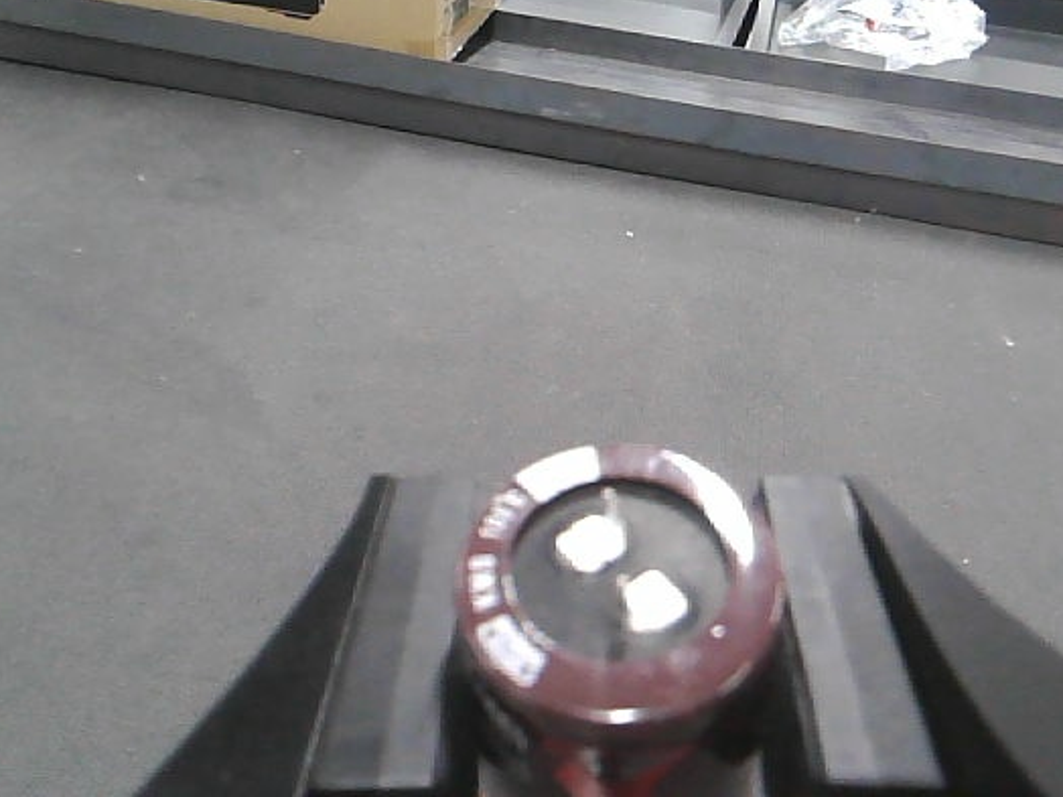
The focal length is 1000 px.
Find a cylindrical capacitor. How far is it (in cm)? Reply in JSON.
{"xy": [623, 589], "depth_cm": 9.0}
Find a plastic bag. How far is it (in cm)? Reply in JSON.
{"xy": [871, 11], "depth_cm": 153.5}
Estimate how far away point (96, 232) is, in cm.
74.7
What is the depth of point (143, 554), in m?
0.507
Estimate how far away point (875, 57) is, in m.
1.486
